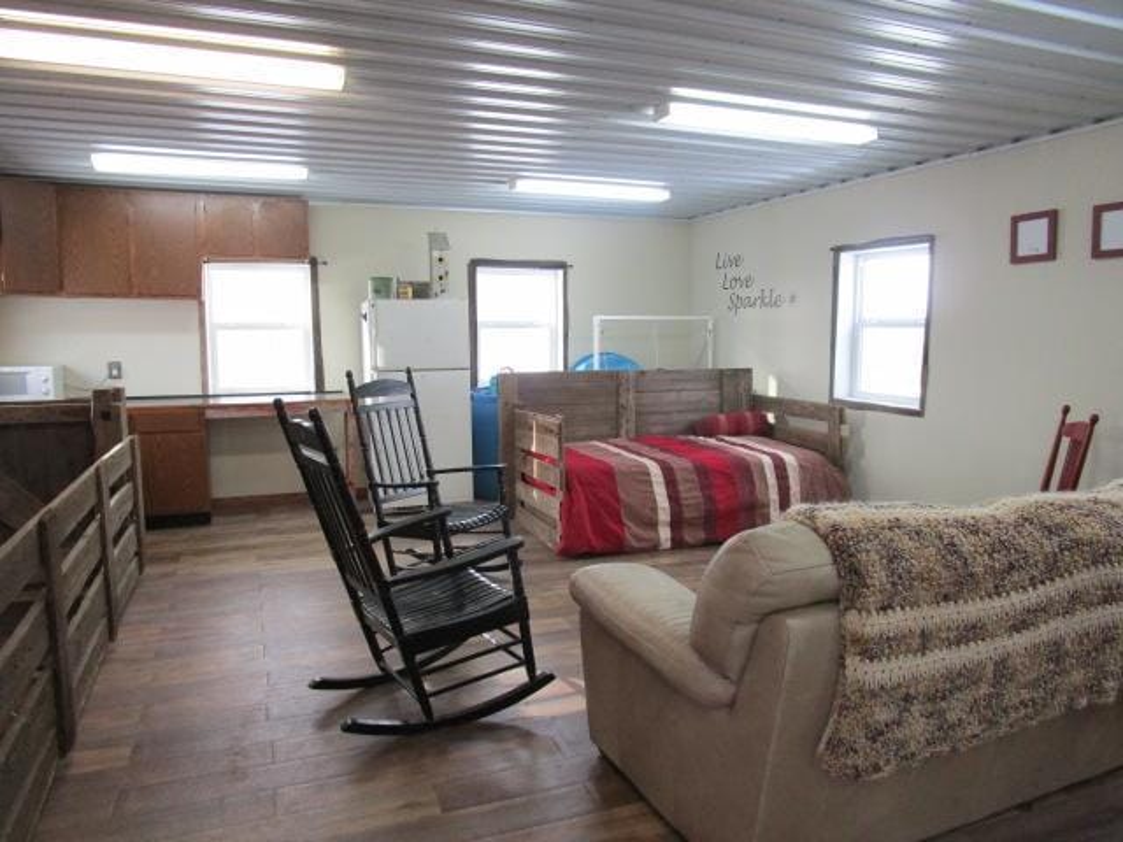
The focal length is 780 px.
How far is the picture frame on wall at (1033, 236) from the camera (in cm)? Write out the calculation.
Endpoints: (1033, 211), (1033, 262)
Real span ~ 25.7 cm
Span in the image = 262 - 211 = 51 px
Distance from the camera = focal length * real span / span in the image = 780 * 25.7 / 51 = 393.1 cm
